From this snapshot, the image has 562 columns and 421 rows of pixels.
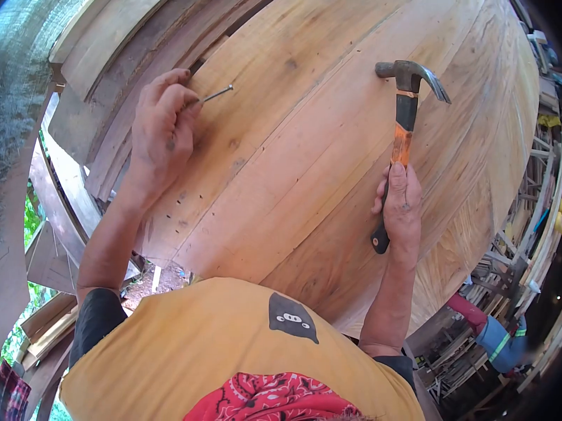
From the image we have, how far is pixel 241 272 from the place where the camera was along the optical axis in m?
0.369

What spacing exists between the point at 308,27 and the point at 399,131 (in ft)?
0.657

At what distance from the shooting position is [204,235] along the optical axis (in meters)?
0.327

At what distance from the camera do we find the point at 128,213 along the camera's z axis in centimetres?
21.8

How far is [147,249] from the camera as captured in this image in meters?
0.318

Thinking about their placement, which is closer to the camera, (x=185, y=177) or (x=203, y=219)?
(x=185, y=177)

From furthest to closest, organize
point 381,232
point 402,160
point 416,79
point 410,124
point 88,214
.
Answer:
point 88,214, point 381,232, point 402,160, point 410,124, point 416,79

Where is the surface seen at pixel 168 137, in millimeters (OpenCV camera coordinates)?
(-117, -78, 195)

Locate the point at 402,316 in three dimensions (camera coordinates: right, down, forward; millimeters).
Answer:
(217, 183, 302)

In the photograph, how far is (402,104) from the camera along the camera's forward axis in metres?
0.239

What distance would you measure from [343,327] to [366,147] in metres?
0.448

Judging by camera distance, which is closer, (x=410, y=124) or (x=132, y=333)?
(x=132, y=333)

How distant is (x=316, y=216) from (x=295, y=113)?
0.165m

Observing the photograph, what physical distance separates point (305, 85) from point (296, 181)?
0.143 m

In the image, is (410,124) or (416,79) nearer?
(416,79)

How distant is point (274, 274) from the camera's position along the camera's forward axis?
381 millimetres

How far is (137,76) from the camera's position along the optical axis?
225 millimetres

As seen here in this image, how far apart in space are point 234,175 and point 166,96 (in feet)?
0.482

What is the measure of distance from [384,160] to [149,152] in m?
0.346

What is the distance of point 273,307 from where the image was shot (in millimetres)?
288

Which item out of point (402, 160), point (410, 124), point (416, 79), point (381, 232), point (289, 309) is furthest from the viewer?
point (381, 232)

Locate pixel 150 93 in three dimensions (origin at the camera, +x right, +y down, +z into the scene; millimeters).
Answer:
(-144, -133, 184)

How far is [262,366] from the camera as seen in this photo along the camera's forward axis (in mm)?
166
